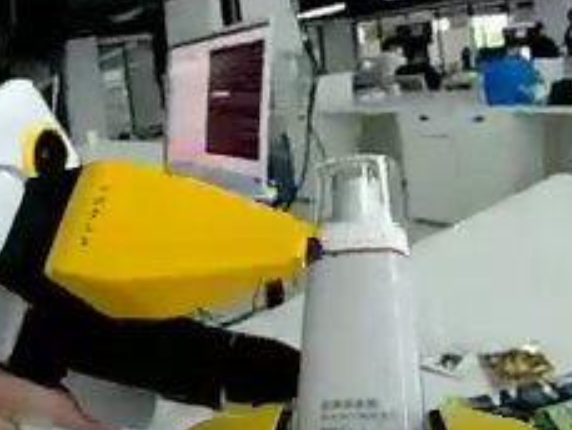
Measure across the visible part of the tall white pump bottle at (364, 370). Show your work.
Real size ≈ 2.5 cm
Edges: (300, 370), (418, 370)
Apparent size = 418 − 300 = 118 px
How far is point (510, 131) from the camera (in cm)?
269.4
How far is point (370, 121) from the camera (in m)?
3.895
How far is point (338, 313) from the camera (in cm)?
11.9
